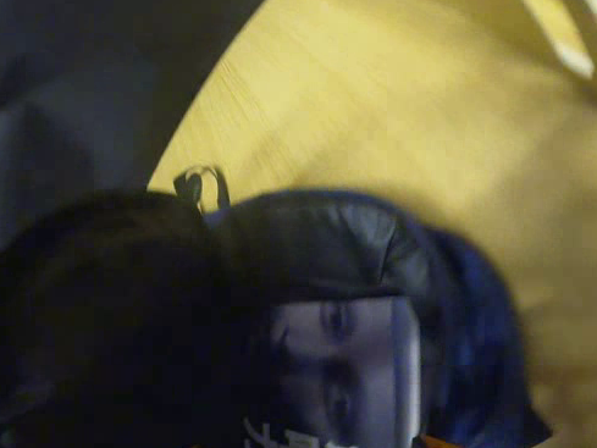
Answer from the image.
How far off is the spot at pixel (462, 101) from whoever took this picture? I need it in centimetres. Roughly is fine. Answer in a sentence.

Relative to the camera, the spot at pixel (462, 101) sits at a depth of 25 cm.

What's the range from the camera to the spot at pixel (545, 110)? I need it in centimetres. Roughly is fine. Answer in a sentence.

The camera is separated from the spot at pixel (545, 110) by 20 cm.

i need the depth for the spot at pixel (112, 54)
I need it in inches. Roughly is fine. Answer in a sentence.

The distance between the lens and the spot at pixel (112, 54) is 16 in.

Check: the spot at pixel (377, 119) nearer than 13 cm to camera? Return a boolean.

False

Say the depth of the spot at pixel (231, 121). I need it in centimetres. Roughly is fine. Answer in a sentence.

The spot at pixel (231, 121) appears at a camera distance of 45 cm.

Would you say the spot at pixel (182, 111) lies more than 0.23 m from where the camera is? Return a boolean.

True

